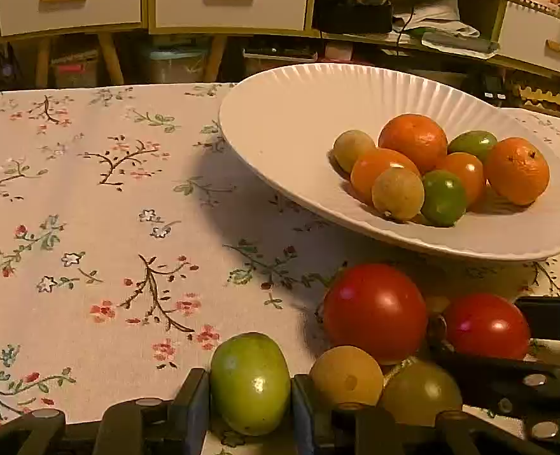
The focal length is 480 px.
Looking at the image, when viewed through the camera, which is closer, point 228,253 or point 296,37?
point 228,253

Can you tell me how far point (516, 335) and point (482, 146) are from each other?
0.447 ft

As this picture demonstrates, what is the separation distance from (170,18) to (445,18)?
0.707 meters

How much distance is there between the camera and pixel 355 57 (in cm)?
118.8

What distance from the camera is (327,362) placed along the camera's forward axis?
136 mm

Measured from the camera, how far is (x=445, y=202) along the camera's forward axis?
219 millimetres

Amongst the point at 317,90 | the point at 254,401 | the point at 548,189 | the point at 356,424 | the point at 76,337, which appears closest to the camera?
the point at 356,424

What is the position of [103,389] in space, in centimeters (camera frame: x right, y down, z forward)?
(-6.2, 5.7, 15.2)

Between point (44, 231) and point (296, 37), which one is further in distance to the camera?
point (296, 37)

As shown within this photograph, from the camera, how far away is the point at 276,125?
10.52 inches

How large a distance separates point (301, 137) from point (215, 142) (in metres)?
0.060

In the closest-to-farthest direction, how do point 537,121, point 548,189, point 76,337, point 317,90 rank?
point 76,337 → point 548,189 → point 317,90 → point 537,121

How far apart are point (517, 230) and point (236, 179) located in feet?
0.496

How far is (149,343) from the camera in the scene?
0.564 feet

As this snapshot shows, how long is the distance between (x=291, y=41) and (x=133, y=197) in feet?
3.315

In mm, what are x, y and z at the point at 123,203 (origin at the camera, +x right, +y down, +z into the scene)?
(-80, -13, 236)

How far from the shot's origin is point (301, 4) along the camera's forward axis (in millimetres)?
1048

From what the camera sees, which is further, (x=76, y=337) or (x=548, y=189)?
(x=548, y=189)

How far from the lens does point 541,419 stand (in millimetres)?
107

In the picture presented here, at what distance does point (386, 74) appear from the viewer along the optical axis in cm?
32.8

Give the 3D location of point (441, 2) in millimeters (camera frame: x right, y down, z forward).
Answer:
(439, -613, 1129)

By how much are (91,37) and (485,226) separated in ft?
3.628

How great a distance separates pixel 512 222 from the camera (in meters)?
0.226
